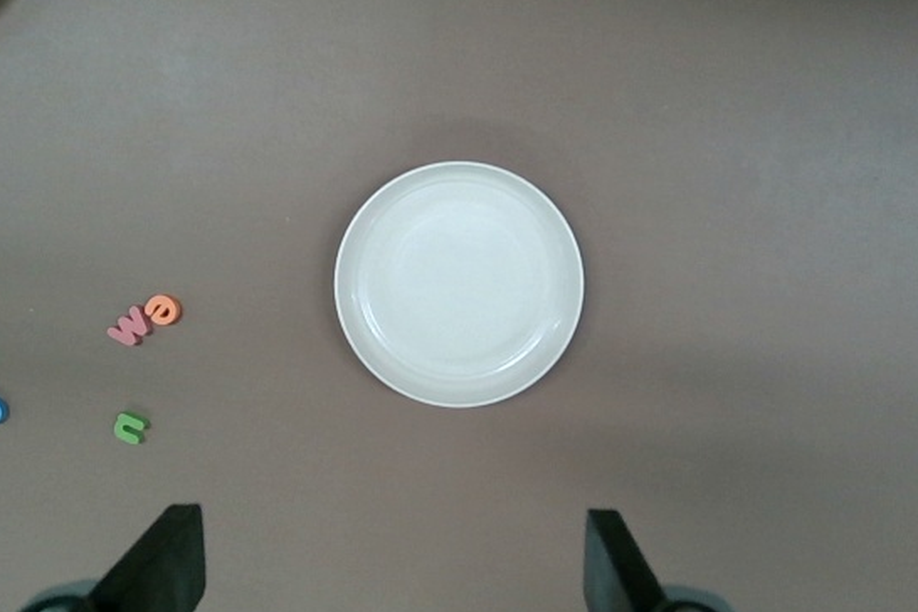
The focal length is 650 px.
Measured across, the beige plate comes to 20.0 centimetres.
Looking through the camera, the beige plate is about 53.9 centimetres away.
